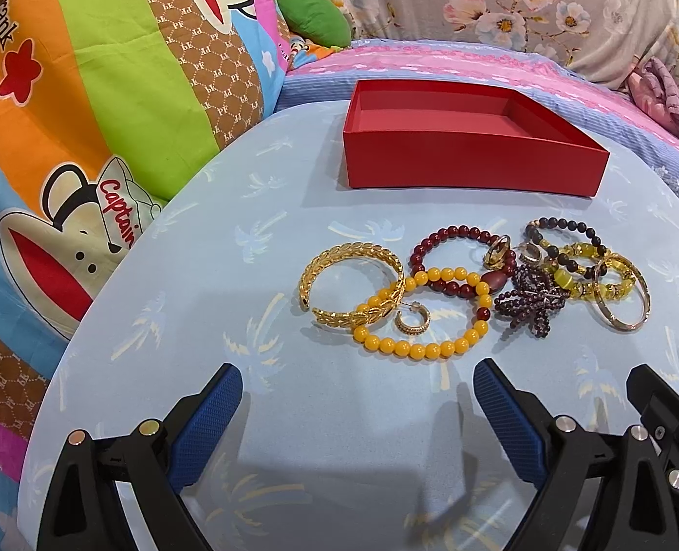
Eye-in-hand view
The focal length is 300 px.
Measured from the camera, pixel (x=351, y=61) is five hundred ninety-nine millimetres away.
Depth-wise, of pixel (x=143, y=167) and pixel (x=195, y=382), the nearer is pixel (x=195, y=382).
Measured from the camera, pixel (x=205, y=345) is one hundred fifty-two millimetres away.
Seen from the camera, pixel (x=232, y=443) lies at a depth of one hundred fourteen millimetres.
